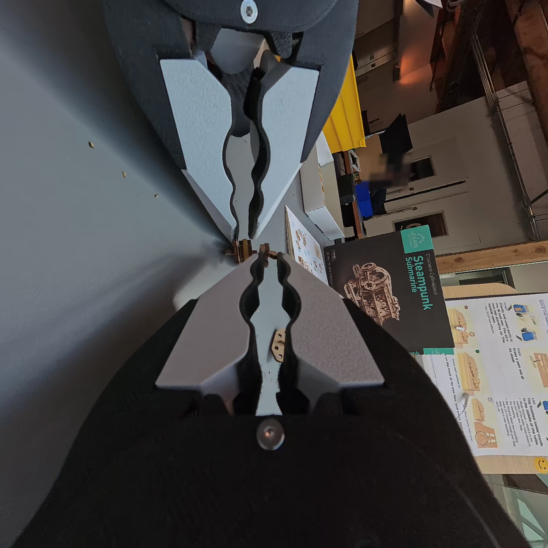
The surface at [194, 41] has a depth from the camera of 8.9 centimeters.
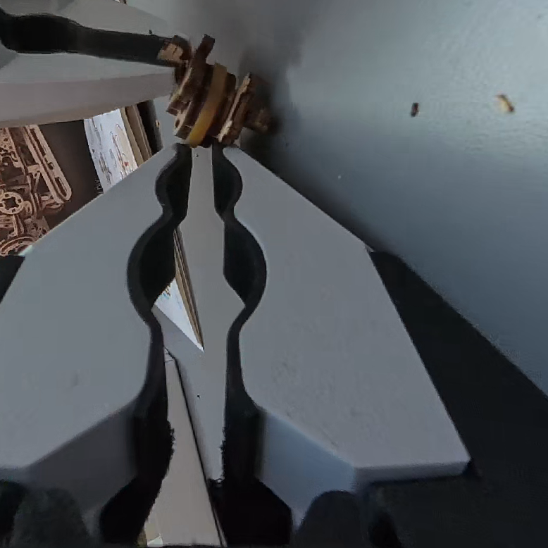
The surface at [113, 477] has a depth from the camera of 7.4 centimeters.
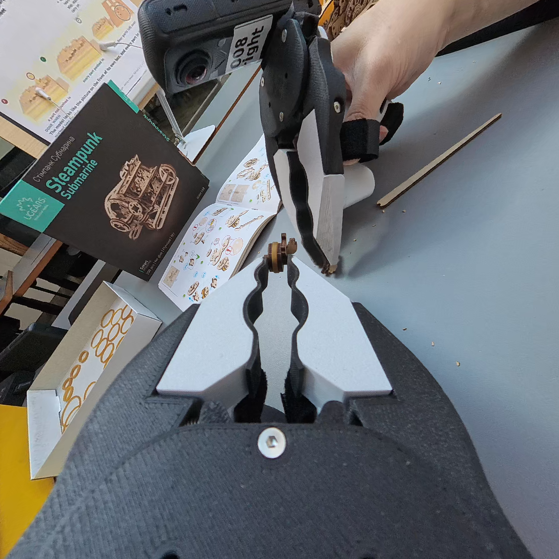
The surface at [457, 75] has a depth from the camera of 22.0 centimeters.
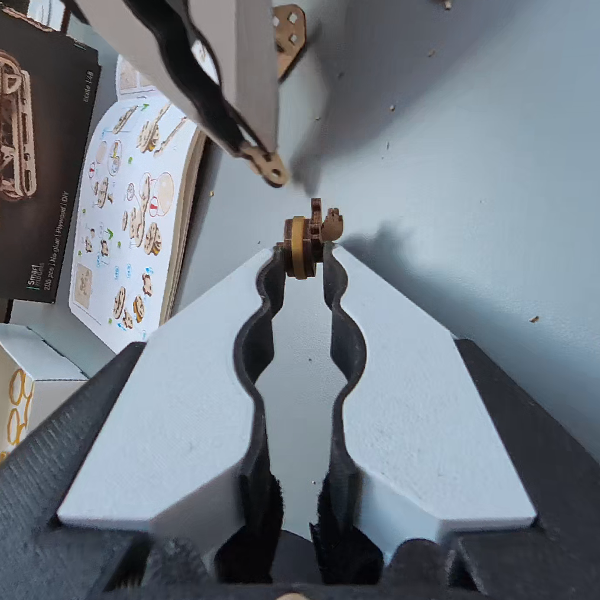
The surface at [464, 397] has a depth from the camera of 8.2 centimeters.
